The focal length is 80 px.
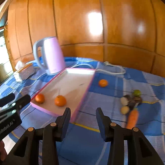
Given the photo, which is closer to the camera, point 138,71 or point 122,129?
point 122,129

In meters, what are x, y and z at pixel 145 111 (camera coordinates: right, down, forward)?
(0.220, 0.098, 0.194)

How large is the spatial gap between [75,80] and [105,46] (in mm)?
324

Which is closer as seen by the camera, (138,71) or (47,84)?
(47,84)

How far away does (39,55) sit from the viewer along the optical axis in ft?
2.373

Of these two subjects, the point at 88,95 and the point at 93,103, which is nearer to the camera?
the point at 93,103

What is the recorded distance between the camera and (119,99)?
0.858ft

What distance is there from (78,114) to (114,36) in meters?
0.502

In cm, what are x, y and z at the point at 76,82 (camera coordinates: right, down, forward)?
(-2.7, 0.1, 36.8)

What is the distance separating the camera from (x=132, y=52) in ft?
1.402

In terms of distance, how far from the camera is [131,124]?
0.158 metres

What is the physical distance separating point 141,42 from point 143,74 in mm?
219

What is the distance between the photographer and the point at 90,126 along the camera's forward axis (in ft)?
0.609

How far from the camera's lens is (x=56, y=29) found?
51.2 centimetres

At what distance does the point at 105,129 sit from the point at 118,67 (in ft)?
1.554

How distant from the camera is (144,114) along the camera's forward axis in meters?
0.186

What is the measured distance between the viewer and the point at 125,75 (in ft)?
1.299
